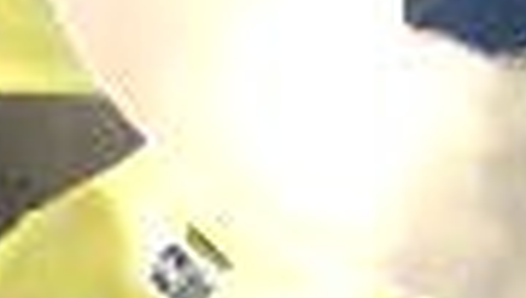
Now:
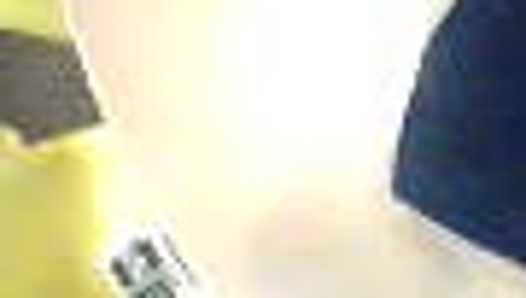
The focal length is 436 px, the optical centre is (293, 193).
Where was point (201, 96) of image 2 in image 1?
[169, 75]
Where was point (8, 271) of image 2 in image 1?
out of view
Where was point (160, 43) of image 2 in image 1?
[142, 57]
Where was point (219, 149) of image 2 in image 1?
[184, 98]
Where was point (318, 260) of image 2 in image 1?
[245, 134]
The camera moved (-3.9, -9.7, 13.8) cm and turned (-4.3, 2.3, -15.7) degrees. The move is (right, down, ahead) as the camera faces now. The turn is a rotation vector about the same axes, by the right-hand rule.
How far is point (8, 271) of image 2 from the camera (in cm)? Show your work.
Match in image 1: out of view, so can't triangulate
Depth by eye: about 56.0 cm
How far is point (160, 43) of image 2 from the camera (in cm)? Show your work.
Match in image 1: (142, 57)
Lens distortion: too large to triangulate
Depth by eye: about 16.7 cm
